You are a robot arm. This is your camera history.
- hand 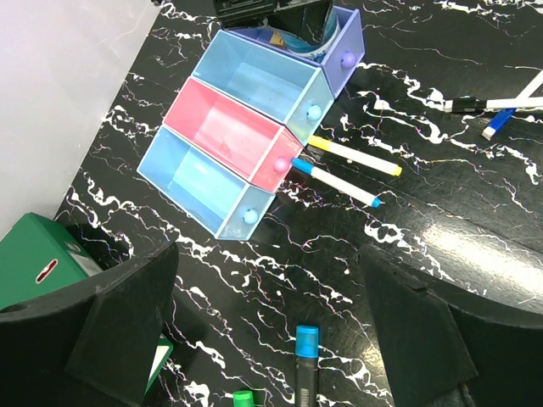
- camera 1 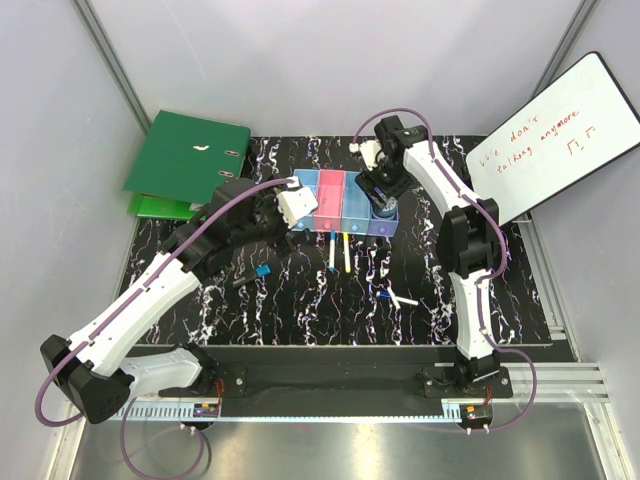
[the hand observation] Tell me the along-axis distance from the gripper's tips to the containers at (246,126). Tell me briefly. About 31.2 cm.
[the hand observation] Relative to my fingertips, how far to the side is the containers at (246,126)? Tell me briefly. It's 3.8 cm to the left.
